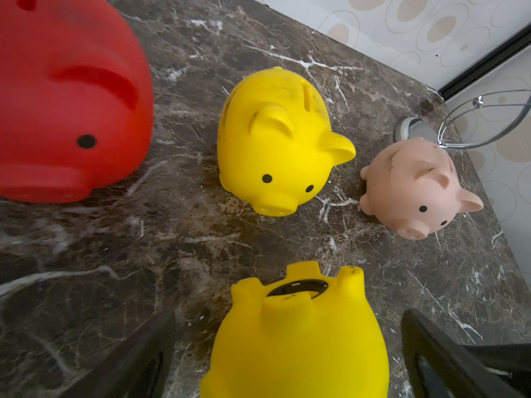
Q1. Compute the left/right, up/down and forward/back components of the move to the pig at (281, 150), in the hand frame. [millimeters]
A1. Left by 4 mm, then up by 40 mm, then forward by 92 mm.

Q2. Tell the distance of the fingers tips to the pale pink piggy bank at (414, 197). [millimeters]
A2. 214 mm.

Q3. Compute the x-y correction (tool frame, no approach) needed to point the gripper at the red piggy bank at (57, 82). [millimeters]
A3. Left by 99 mm, then up by 83 mm.

Q4. In this picture, how far from the camera is the red piggy bank at (57, 82)? [millimeters]
A4. 99 mm.

